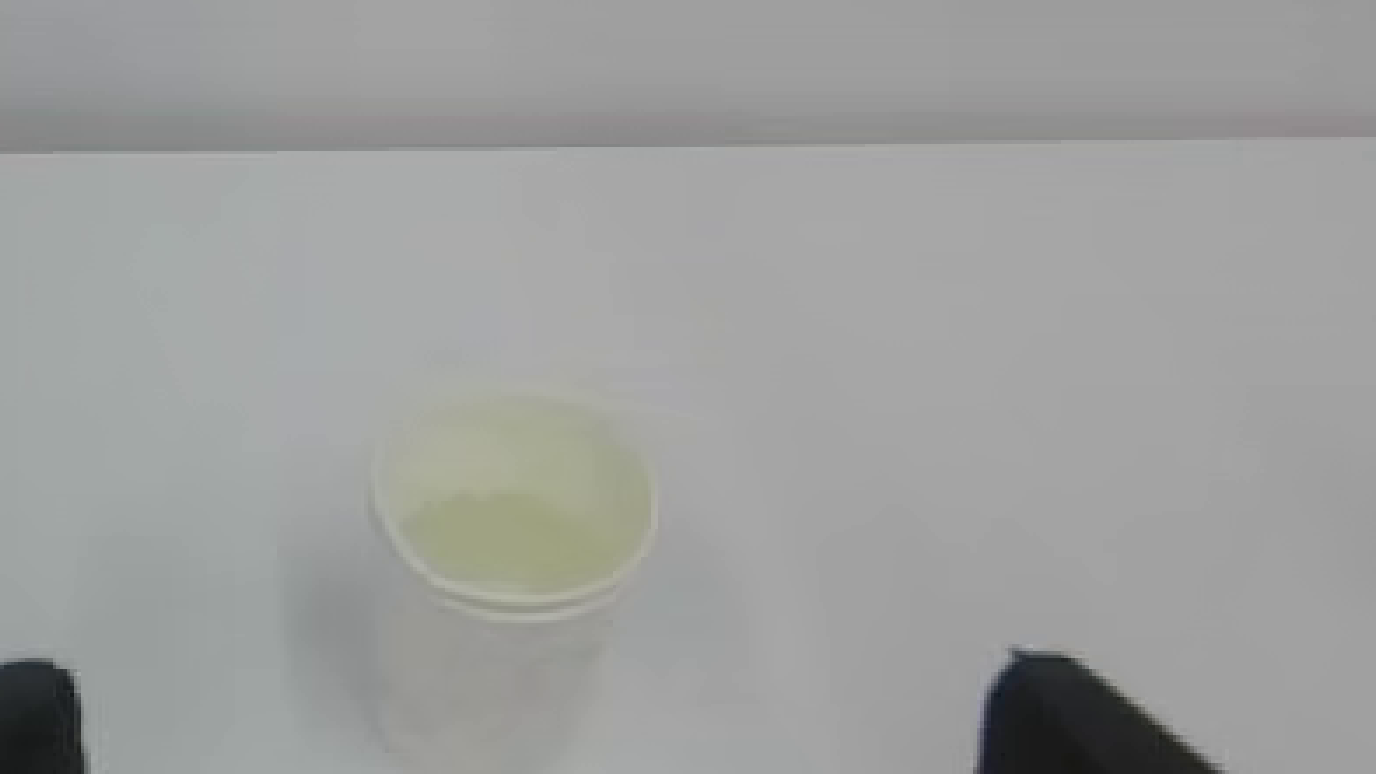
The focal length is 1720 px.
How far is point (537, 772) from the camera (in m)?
0.446
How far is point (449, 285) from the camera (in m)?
0.609
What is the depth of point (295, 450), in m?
0.537
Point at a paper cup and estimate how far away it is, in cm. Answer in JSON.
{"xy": [512, 502], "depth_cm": 45.2}
